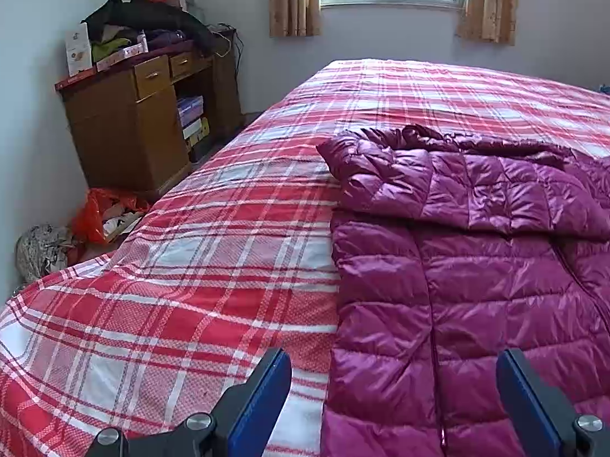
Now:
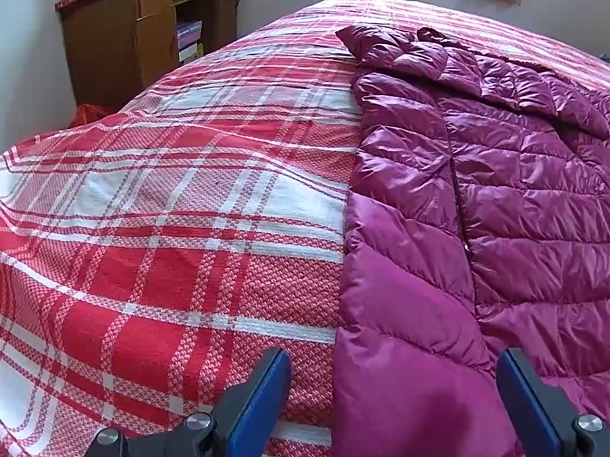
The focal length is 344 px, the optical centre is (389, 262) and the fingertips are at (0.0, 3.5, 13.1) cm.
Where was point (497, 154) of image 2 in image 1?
[481, 314]
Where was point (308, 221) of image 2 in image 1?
[288, 446]
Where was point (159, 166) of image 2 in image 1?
[152, 363]
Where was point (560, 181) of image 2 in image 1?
[550, 333]
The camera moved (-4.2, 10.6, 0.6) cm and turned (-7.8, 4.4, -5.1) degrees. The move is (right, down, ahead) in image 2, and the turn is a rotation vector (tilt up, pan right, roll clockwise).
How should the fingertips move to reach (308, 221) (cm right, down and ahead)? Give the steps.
In image 1: (288, 446)
Lens distortion: too large to triangulate
Estimated depth ≈ 19.2 cm
Right of the camera = (x - centre x) × depth / focal length = (308 - 389) × 19.2 / 344 = -4.5 cm
Down from the camera = (y - centre y) × depth / focal length = (221 - 262) × 19.2 / 344 = -2.3 cm
Offset = (right, down, depth) - fingertips = (-4.5, -2.3, 19.2) - (0.0, 3.5, 13.1) = (-4.5, -5.8, 6.1) cm
Between the fingers? no
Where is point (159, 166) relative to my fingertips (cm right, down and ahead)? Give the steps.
In image 1: (152, 363)
Lens distortion: too large to triangulate
Estimated depth ≈ 20.9 cm
Right of the camera ≈ -17.3 cm
Down from the camera ≈ -7.2 cm
Offset = (right, down, depth) - fingertips = (-17.3, -7.2, 20.9) - (0.0, 3.5, 13.1) = (-17.3, -10.7, 7.8) cm
Between the fingers? no
